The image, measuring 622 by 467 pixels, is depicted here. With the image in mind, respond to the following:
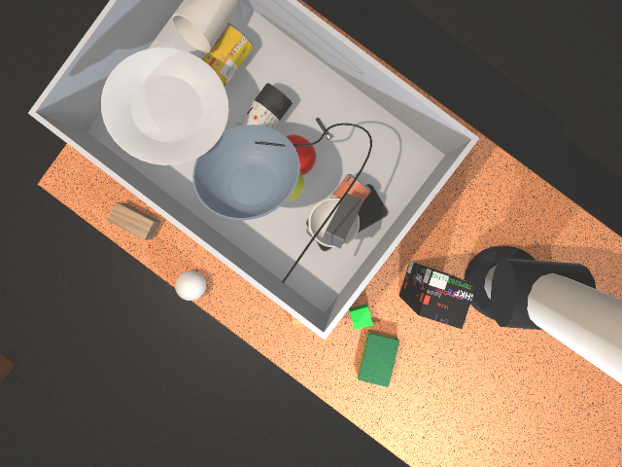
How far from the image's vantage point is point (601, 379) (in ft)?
3.018

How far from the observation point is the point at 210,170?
80.5 cm

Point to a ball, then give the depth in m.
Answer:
(190,285), 0.887 m

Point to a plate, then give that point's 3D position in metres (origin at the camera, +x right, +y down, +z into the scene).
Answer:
(164, 106), at (-0.243, -0.211, 0.799)

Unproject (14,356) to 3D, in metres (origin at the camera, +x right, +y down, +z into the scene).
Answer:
(-1.152, 0.477, 1.868)

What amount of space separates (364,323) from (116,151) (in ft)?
1.915

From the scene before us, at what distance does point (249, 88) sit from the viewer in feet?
3.049

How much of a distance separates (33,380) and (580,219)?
76.63 inches

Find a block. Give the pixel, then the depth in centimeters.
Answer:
[133, 221], 90.2 centimeters

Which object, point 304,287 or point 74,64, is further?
point 304,287

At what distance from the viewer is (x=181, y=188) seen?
93.7 cm

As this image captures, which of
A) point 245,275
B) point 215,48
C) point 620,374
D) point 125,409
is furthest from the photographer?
point 125,409

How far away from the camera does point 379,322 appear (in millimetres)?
932

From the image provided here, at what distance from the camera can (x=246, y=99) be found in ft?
3.051

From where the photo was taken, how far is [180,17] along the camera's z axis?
844 mm

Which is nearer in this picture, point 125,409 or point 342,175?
point 342,175

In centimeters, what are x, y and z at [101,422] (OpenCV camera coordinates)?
(-81.0, 73.1, 186.1)

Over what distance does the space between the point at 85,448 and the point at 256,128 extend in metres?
1.660

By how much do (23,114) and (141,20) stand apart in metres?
1.278

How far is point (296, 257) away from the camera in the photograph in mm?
932
